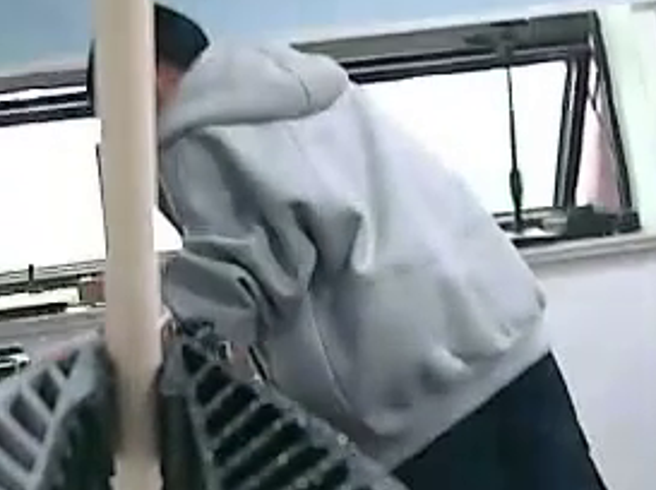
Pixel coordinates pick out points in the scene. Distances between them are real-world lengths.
The spot at column 611, row 275 lies at a distance from the spot at column 44, row 325 of about 1.24 m.
The direct distance between the spot at column 80, row 145 and the spot at column 546, row 251 works out to 1.04 m.
The range from the camera to the spot at column 611, row 275 is 2.51 m.
The z-distance from the camera to the spot at column 44, row 325 is 2.11 m.
From the camera's viewpoint, the farther of the spot at column 496, row 159 and the spot at column 80, row 145 is the spot at column 496, row 159.
As the crow flies, the spot at column 440, row 6 to the spot at column 558, row 78 is 0.47 m.
